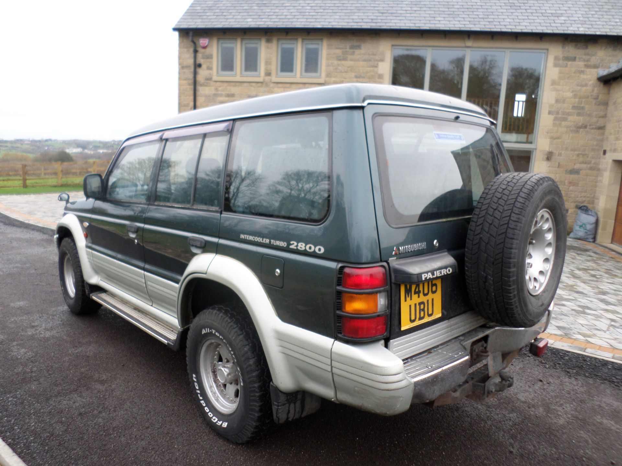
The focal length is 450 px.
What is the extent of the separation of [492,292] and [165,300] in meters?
2.26

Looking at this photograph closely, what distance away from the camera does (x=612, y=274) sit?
7656 mm

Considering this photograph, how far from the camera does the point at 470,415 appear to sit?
125 inches

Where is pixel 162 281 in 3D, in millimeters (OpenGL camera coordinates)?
(-1082, -350, -3311)

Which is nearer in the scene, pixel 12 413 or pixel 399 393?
pixel 399 393

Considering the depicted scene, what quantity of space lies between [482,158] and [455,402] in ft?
5.08

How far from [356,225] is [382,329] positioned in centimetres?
51

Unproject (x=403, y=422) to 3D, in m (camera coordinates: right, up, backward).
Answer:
(0.63, -1.28, -3.07)

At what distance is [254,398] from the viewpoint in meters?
2.54

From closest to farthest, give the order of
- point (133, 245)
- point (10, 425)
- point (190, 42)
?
1. point (10, 425)
2. point (133, 245)
3. point (190, 42)

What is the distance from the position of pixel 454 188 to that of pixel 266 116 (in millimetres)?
1179

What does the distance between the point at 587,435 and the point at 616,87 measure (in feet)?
36.4

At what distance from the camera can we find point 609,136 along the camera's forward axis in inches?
443

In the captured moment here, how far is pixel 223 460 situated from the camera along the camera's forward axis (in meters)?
2.62

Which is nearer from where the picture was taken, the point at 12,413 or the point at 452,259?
the point at 452,259

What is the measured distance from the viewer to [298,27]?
41.4ft

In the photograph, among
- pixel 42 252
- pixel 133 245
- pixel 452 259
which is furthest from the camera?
pixel 42 252

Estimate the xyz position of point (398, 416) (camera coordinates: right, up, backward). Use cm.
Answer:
(60, -126, -313)

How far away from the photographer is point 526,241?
2.30 m

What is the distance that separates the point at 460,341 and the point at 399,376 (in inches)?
24.5

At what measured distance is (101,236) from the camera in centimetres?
414

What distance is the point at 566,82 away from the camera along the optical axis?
11742 mm
